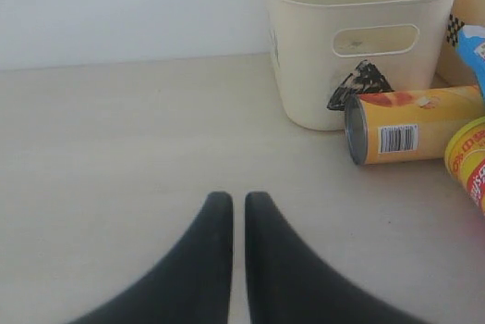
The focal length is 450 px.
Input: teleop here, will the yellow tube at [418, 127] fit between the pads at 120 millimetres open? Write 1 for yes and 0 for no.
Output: 1
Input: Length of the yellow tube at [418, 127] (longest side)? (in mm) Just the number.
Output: 113
